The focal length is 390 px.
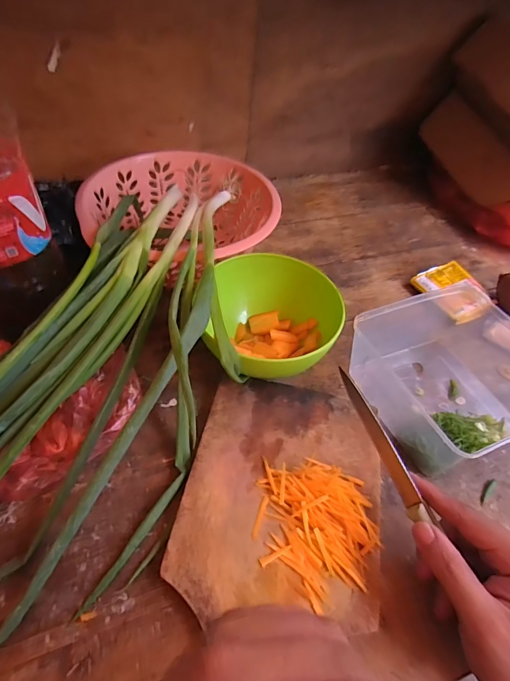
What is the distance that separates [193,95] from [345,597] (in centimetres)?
62.7

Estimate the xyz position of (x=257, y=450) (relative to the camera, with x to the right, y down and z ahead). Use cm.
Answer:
(0.3, 10.0, 35.5)

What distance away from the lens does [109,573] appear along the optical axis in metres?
0.293

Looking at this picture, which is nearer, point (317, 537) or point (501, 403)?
point (317, 537)

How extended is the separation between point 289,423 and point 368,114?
0.598m

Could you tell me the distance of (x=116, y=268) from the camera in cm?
37.3

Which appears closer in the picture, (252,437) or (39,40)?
(252,437)

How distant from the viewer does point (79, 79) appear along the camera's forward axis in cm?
50.8

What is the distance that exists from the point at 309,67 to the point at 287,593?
2.183ft

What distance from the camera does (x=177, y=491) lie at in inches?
13.08

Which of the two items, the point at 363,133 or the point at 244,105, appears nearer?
the point at 244,105

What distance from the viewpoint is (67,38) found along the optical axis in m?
0.472

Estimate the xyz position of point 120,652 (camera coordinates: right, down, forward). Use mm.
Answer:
(-91, 212, 266)

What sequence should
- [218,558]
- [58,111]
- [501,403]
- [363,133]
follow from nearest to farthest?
[218,558] → [501,403] → [58,111] → [363,133]

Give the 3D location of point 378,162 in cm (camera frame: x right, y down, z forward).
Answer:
(24.3, -35.0, 77.0)

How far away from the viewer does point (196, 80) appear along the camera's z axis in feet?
1.810

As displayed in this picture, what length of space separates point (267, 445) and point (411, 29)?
2.137 feet

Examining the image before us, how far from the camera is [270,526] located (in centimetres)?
31.4

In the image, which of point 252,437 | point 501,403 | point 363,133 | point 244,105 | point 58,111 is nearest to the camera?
point 252,437

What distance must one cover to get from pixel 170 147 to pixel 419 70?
435mm

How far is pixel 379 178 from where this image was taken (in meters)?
0.761

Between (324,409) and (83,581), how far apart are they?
24.5cm

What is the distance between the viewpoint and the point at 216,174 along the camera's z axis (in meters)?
0.565
